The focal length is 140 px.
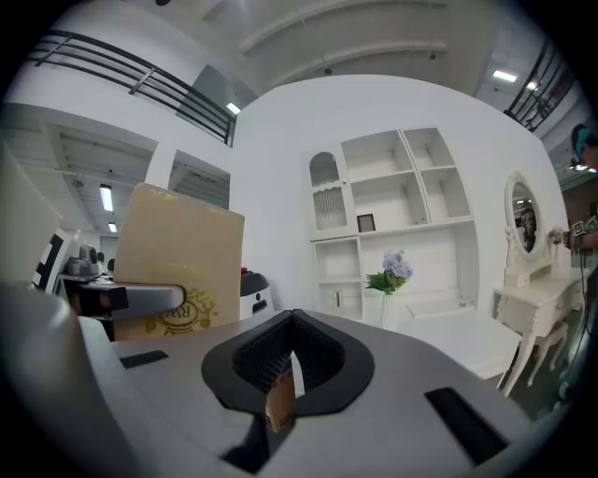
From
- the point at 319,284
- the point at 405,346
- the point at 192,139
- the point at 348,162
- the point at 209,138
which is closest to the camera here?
the point at 405,346

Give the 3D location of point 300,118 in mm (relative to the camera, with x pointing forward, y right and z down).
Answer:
(1302, 13, -1341)

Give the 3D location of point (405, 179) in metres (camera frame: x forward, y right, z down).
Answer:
(0.747, 0.680, -0.374)

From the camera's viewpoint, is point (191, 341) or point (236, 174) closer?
point (191, 341)

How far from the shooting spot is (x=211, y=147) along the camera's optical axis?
1448 mm

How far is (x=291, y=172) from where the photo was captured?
1286mm

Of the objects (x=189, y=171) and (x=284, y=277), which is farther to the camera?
(x=189, y=171)

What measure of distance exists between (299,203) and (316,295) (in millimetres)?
769

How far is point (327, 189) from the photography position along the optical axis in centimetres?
85.8

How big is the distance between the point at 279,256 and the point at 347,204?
756mm

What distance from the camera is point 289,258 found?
4.018 feet

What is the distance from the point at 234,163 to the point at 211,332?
2.125 m

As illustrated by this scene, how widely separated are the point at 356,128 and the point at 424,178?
0.758 meters

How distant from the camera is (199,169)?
149.4cm

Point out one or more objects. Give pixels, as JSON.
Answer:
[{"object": "small tan scrap", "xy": [278, 401]}]

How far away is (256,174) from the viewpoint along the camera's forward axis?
1499 millimetres

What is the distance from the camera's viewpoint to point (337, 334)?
0.222ft

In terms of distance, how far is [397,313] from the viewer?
0.799 meters
